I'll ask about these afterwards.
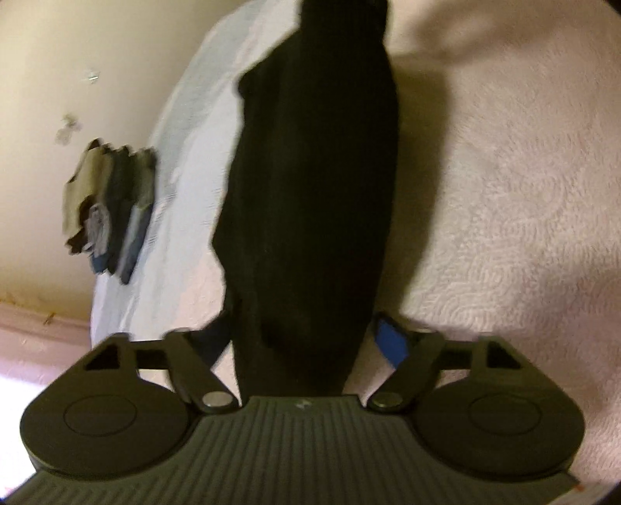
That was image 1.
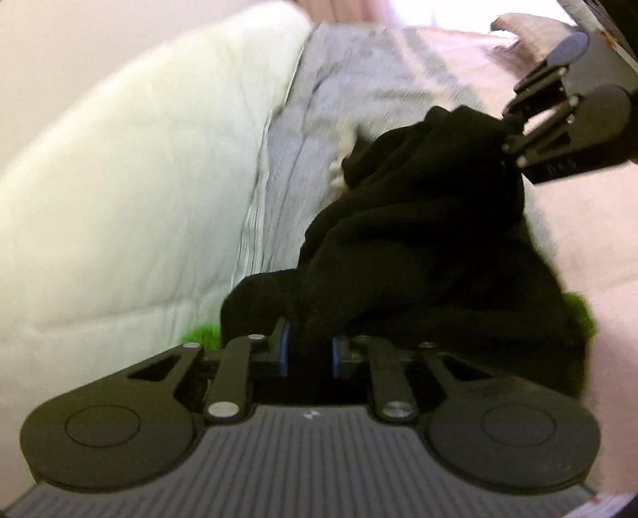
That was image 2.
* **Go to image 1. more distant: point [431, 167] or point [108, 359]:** Point [431, 167]
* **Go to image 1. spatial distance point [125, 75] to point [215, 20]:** 26 inches
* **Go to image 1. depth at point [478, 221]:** 5 inches
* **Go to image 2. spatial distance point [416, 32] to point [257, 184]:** 31 inches
